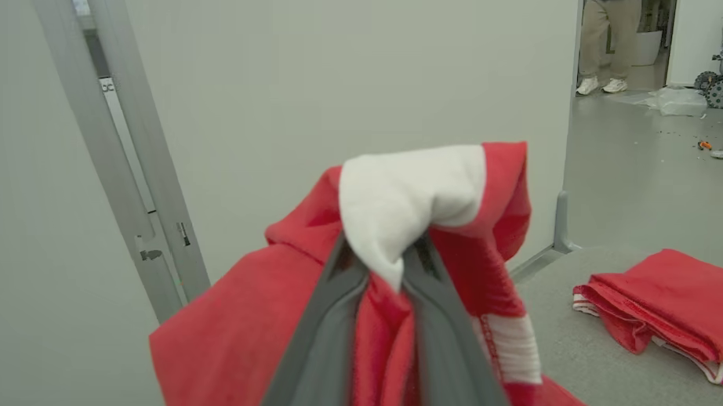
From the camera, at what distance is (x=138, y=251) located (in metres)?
0.490

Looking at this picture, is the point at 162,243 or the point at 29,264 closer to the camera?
the point at 29,264

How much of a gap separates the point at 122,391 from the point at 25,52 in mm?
435

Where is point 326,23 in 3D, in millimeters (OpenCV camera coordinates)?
(-50, -262, 556)

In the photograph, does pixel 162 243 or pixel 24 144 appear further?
pixel 162 243

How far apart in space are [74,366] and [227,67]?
42.7 cm

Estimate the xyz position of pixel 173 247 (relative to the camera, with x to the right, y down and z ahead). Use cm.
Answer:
(-25.1, 5.9, 51.5)

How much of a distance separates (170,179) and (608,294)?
0.543 meters

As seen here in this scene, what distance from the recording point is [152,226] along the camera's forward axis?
494 millimetres

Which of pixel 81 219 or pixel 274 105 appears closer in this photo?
pixel 81 219

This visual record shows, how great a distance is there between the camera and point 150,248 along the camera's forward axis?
1.635 feet

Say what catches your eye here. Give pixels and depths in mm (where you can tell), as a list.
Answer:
- person (611, 5)
- pale wall (340, 37): 574 mm
- slanted metal post (128, 170): 463 mm

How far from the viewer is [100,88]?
1.402 feet

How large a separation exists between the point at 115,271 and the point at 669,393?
0.616 m

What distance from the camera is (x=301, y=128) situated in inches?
22.60

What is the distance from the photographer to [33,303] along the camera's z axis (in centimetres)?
43.6

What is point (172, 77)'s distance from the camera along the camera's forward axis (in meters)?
0.463

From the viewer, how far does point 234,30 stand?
0.490 m
